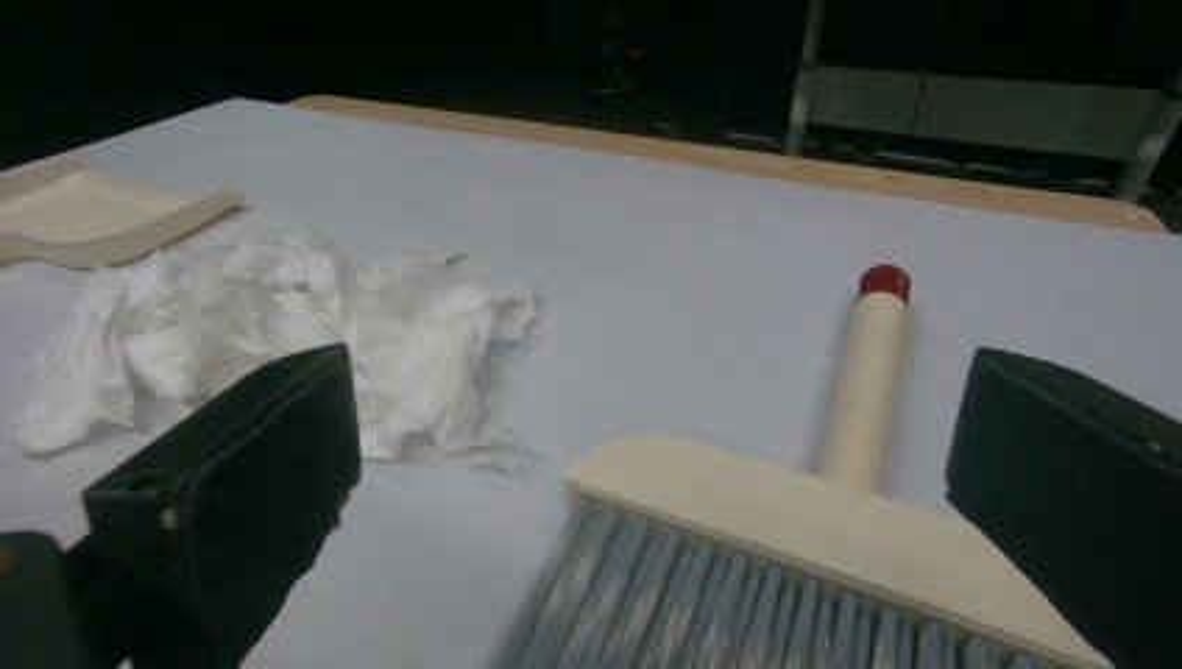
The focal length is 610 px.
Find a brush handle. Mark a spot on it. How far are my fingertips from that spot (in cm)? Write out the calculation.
Where the fingertips would meet: pixel (637, 369), depth ~ 11.2 cm
Brush handle: pixel (860, 411), depth ~ 22.1 cm
Forward = object depth - fingertip depth = 22.1 - 11.2 = 10.9 cm
Right of the fingertips ~ 9.0 cm
Down from the fingertips ~ 2.2 cm
Straight-line distance = sqrt(forward**2 + right**2 + down**2) = sqrt(10.9**2 + 9.0**2 + 2.2**2) = 14.3 cm
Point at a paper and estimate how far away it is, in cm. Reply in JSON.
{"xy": [185, 316], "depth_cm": 25.2}
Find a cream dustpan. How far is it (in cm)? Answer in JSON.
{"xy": [85, 218], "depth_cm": 40.3}
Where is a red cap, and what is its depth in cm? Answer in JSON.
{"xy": [885, 280], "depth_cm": 26.8}
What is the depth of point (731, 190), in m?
0.404
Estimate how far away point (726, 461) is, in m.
0.193
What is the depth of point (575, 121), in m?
1.714
